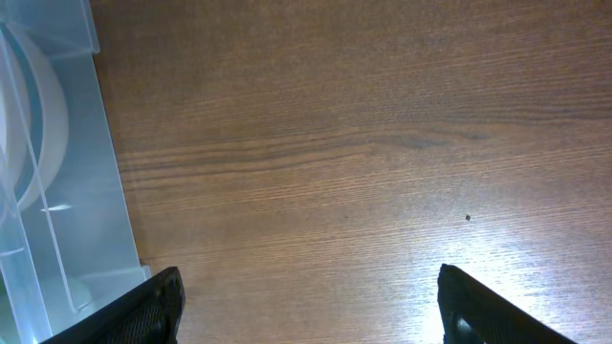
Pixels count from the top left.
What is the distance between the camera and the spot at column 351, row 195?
283 mm
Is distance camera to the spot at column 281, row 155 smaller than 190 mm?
No
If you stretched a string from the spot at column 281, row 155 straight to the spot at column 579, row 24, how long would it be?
274 mm
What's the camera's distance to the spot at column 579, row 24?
257 mm
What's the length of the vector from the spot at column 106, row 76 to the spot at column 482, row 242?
377 mm
